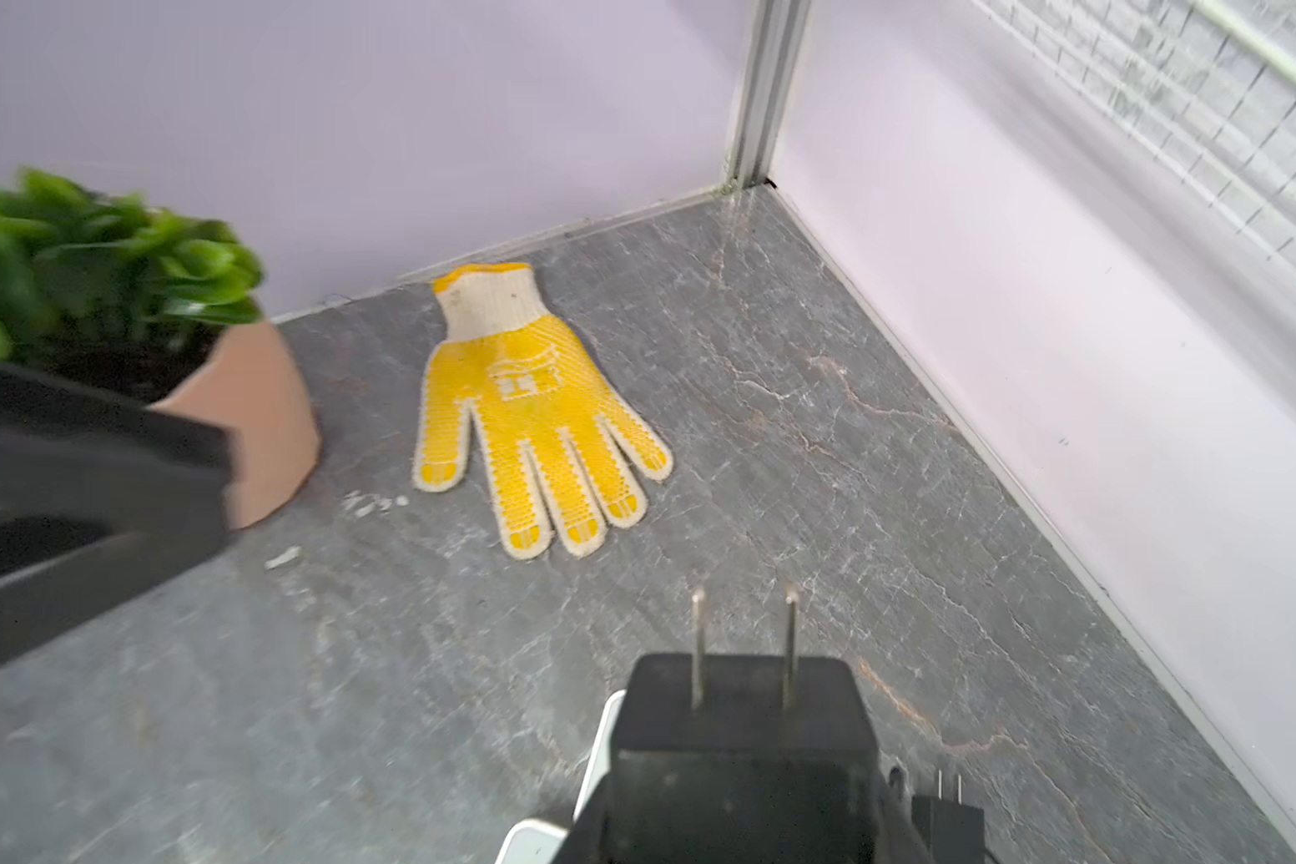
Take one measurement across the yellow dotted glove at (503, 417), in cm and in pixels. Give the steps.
Real span ≈ 19.0 cm
Edge pixels: (445, 341), (600, 544)
Span in pixels = √((600 − 445)² + (544 − 341)²) = 255 px
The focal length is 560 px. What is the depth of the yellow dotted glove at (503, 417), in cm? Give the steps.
Distance from the camera = focal length × real span ÷ span in pixels = 560 × 19.0 ÷ 255 = 41.7 cm
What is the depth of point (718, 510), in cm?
40.6
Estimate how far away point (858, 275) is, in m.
0.536
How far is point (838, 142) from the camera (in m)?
0.506
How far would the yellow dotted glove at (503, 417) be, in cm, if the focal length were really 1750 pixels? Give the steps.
Distance from the camera = focal length × real span ÷ span in pixels = 1750 × 19.0 ÷ 255 = 130.4 cm
